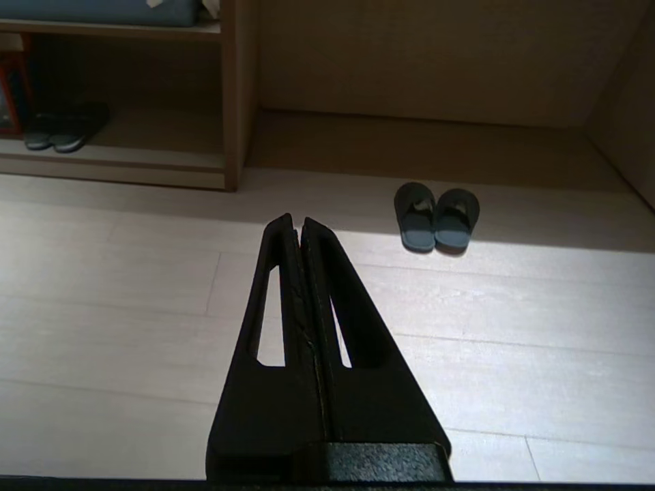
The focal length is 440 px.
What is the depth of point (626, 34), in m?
1.335
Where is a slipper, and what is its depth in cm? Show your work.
Pixel: (415, 198)
Endpoints: (396, 217), (433, 217)
Size in the image = 433 − 396 = 37 px
Physical size ≈ 9.6 cm
Distance from the camera = focal length × physical size ÷ size in the image = 440 × 9.6 ÷ 37 = 114.2 cm
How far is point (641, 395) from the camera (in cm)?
81.1
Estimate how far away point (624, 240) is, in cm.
112.9
